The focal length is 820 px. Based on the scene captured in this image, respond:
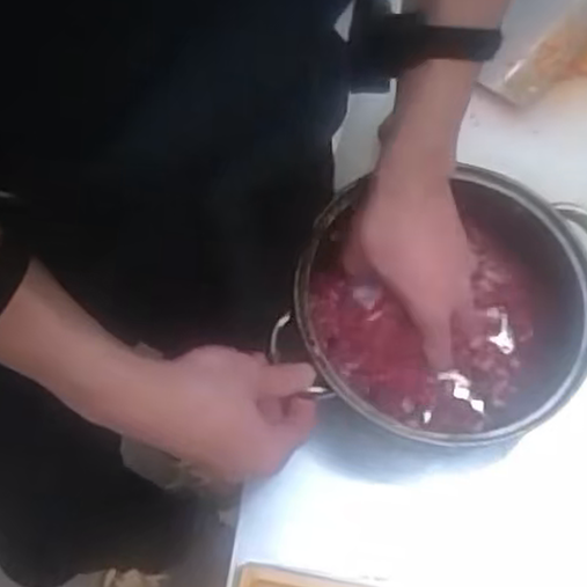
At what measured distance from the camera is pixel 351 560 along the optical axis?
2.769 feet

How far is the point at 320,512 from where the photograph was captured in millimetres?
861

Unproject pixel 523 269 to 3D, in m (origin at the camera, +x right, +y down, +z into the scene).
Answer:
(0.181, -0.021, 0.664)

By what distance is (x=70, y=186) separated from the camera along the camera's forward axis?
45.3 cm

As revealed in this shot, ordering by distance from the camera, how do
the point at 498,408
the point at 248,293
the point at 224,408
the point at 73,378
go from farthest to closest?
the point at 498,408 → the point at 248,293 → the point at 224,408 → the point at 73,378

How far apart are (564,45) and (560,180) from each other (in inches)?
5.40

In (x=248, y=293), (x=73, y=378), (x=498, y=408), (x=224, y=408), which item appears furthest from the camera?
(x=498, y=408)

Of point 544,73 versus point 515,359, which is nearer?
point 515,359

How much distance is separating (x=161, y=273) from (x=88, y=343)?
74 millimetres

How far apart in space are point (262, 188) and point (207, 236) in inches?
1.85

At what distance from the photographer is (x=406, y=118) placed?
551 mm

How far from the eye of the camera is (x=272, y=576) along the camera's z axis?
0.615 meters

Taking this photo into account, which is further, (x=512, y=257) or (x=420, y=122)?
(x=512, y=257)

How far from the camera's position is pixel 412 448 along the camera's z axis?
2.124 ft

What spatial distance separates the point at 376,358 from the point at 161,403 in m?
0.196

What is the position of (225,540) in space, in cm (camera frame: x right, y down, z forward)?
(-10.6, 37.0, 131.2)

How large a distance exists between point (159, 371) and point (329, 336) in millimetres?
174

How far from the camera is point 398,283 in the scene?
595mm

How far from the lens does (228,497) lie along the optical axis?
4.367 ft

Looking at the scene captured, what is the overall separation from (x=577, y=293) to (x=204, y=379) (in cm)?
28.0

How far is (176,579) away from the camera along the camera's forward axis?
4.203ft

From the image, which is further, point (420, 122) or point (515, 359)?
point (515, 359)

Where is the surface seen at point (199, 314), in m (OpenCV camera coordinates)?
(-0.064, 0.013, 0.564)
